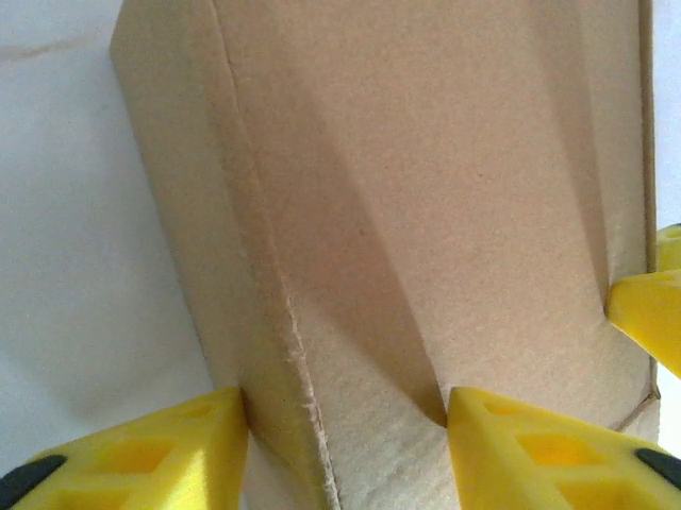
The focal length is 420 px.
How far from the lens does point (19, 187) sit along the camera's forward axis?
0.08m

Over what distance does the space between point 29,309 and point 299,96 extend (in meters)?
0.07

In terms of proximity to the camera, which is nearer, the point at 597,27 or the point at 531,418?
the point at 531,418

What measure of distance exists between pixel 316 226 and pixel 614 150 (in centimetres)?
10.9

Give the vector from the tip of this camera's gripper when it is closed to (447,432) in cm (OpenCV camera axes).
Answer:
(2.3, 0.7, 0.3)

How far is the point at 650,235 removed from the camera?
14.8 cm

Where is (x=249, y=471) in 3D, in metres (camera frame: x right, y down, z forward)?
(-0.024, 0.057, 0.109)

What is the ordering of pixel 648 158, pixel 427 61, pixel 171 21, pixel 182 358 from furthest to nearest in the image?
pixel 648 158
pixel 182 358
pixel 427 61
pixel 171 21

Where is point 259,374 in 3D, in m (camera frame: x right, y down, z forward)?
(-0.016, 0.023, 0.079)

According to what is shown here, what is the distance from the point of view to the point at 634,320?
0.424ft

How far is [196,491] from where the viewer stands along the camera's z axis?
0.210 feet

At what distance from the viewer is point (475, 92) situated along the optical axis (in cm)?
9.1

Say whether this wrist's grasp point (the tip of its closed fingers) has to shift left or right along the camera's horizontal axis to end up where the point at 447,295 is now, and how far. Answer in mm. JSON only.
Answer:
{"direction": "right", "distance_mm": 22}

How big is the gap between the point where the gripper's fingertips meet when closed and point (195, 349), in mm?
43

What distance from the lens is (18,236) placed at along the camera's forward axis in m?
0.08

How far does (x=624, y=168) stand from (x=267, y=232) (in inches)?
4.92

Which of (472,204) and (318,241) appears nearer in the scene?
(318,241)

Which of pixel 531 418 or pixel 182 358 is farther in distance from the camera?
pixel 182 358

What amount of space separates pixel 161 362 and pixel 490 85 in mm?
102

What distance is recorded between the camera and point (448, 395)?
3.80 inches

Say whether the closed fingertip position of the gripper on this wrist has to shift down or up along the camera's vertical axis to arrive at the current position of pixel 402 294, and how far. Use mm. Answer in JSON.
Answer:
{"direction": "up", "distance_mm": 27}

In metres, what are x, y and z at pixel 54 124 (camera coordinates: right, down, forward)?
(-0.060, -0.027, 0.086)

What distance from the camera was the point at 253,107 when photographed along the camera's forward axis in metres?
0.06

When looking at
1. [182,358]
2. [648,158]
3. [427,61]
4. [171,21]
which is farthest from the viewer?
[648,158]

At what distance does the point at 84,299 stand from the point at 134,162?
0.108ft

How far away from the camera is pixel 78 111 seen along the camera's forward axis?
0.09m
